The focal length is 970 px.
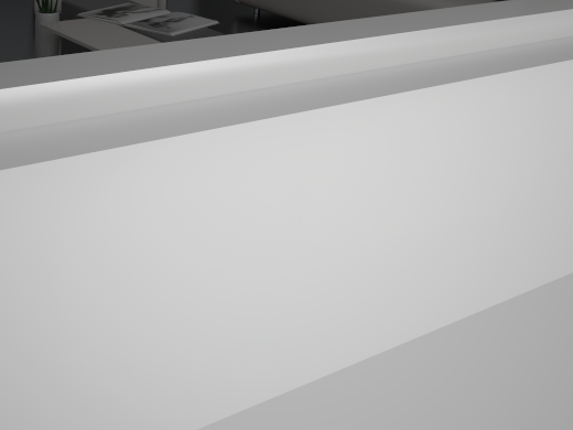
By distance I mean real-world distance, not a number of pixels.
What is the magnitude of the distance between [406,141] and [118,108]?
106 cm

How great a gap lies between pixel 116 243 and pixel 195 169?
209 mm

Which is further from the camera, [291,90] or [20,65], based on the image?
[291,90]

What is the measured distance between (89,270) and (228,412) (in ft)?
1.83

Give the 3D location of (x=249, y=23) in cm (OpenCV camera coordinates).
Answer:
(-22, -114, 574)

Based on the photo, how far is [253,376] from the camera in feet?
7.39

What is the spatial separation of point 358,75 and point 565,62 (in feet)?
3.83

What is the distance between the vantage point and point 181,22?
4250 mm

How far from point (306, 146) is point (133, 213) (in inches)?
17.0

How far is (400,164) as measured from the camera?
91.5 inches

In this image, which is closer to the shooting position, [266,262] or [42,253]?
[42,253]

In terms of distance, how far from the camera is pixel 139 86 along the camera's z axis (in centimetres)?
140

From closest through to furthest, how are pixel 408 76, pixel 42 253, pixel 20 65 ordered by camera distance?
pixel 20 65 < pixel 408 76 < pixel 42 253

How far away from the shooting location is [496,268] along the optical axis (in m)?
2.73

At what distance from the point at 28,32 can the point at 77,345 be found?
3674 mm

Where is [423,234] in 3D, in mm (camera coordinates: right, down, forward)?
(341, 45, 2470)

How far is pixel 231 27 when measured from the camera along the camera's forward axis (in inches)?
222

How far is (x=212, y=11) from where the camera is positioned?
19.6ft

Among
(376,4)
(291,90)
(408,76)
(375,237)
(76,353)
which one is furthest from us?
(376,4)

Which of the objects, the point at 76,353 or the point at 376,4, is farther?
the point at 376,4

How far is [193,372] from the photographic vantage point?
2.13 meters

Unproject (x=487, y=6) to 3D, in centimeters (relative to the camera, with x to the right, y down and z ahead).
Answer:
(42, -43, 198)

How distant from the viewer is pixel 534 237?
9.19 feet
